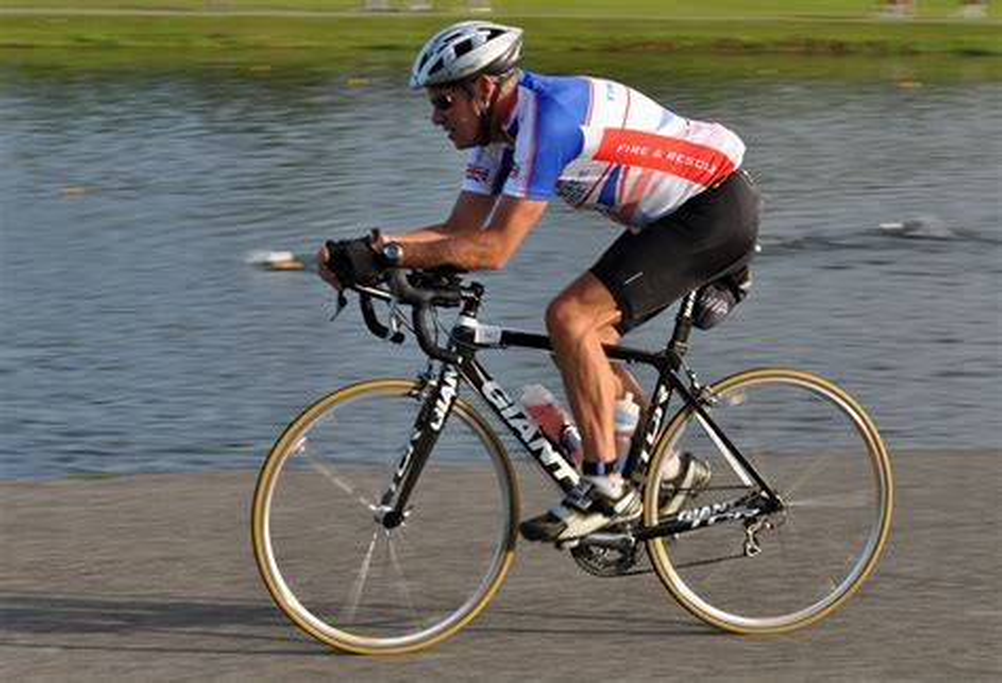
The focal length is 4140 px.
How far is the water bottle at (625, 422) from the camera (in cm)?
1271.1
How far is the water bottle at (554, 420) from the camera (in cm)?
1264.8
